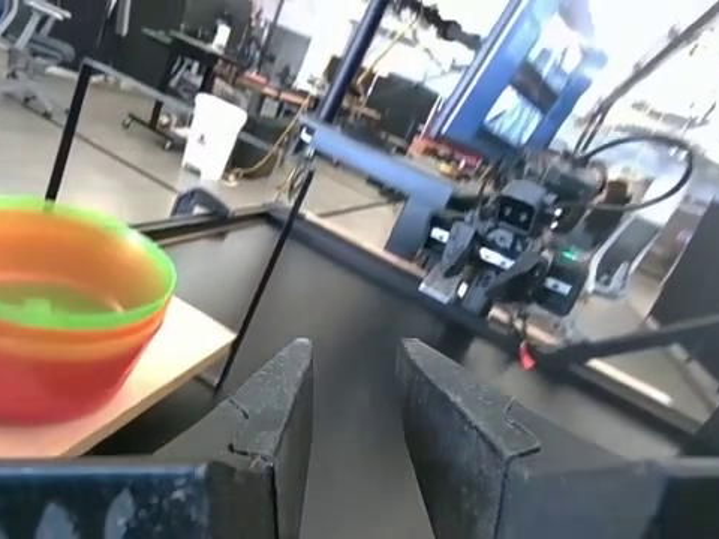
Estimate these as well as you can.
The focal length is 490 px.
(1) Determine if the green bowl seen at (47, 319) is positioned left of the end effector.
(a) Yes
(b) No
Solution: (a) Yes
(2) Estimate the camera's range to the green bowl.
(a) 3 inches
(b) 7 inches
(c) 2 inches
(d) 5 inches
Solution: (b) 7 inches
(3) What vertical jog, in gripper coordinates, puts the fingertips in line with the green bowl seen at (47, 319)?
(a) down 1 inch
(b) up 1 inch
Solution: (a) down 1 inch
